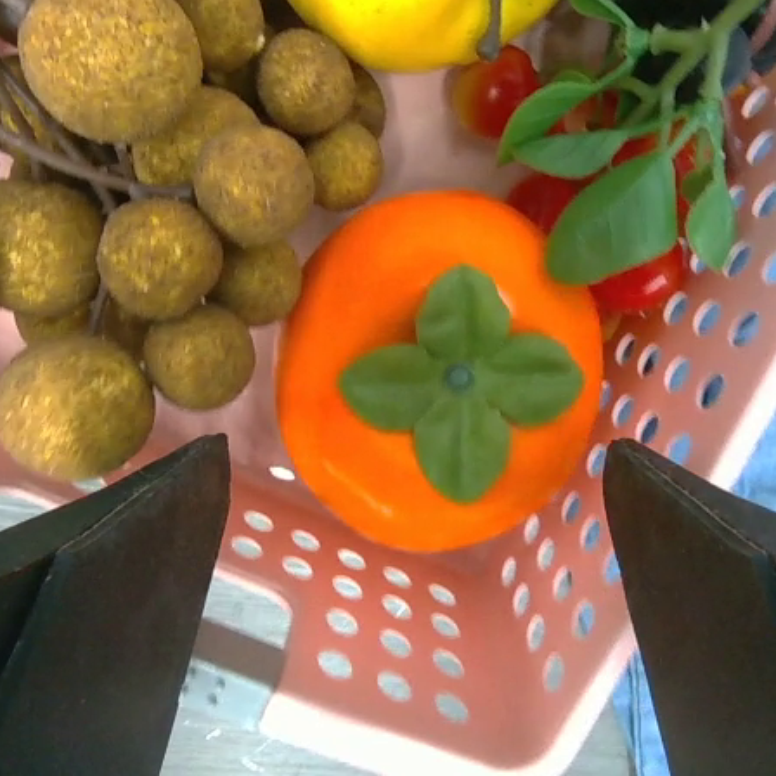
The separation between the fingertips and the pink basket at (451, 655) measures 6.1 centimeters.
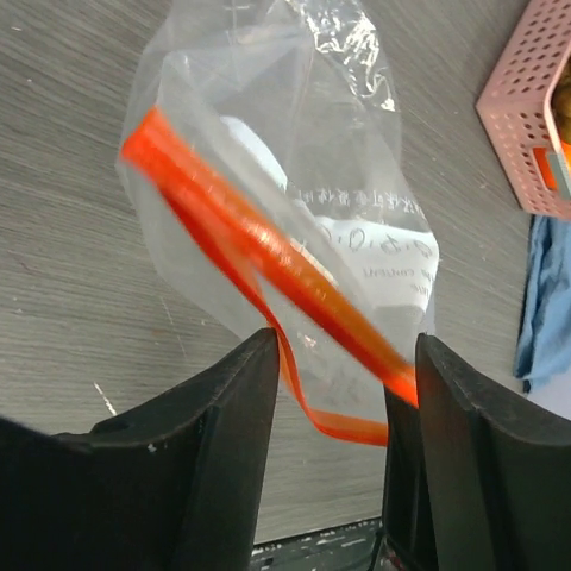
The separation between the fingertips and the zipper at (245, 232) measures 4.7 centimeters.
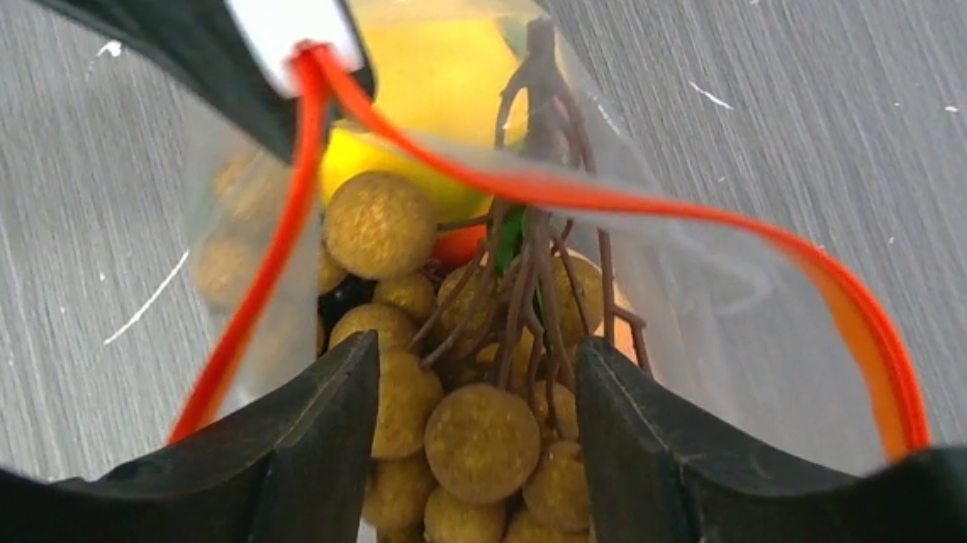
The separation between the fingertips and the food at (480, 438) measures 2.4 centimeters.
